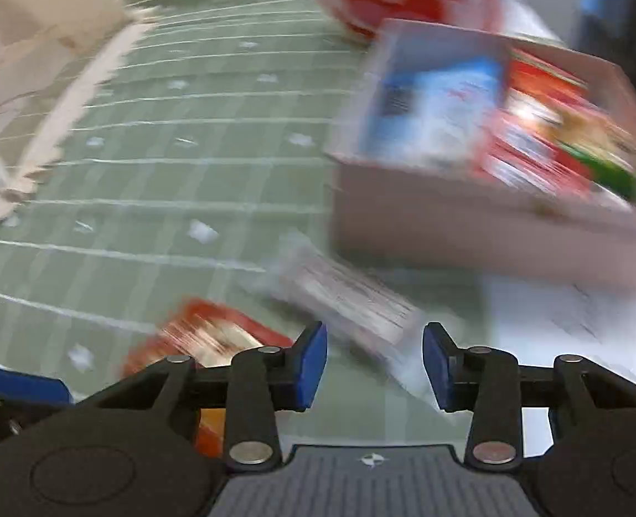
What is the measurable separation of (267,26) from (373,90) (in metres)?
0.295

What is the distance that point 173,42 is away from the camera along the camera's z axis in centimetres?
47.1

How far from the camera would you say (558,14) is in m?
1.035

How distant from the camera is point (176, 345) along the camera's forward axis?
194 millimetres

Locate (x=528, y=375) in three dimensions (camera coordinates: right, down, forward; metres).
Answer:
(0.047, 0.028, 0.082)

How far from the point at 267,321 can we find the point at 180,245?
0.082 meters

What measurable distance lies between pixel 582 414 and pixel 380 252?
17.5 centimetres

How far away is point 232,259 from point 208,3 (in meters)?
0.525

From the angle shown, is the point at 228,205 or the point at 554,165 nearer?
the point at 554,165

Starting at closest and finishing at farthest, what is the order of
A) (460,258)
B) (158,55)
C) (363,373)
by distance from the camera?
(363,373), (460,258), (158,55)

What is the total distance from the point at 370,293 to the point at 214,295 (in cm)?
8.7

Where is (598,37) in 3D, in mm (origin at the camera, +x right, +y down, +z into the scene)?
(2015, -1616, 2179)

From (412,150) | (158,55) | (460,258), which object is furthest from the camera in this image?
(158,55)

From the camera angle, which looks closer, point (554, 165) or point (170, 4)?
point (554, 165)

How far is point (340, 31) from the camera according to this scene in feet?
1.438

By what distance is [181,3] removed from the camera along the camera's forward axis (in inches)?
22.08

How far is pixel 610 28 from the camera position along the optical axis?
219.8cm

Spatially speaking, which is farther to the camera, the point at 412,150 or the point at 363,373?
the point at 412,150

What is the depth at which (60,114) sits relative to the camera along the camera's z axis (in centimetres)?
37.3

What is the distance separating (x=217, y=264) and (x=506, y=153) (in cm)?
17.7

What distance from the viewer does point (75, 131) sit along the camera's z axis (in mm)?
359

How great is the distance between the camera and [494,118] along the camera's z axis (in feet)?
0.747

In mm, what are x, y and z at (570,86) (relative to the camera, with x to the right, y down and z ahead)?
(192, -132, 253)
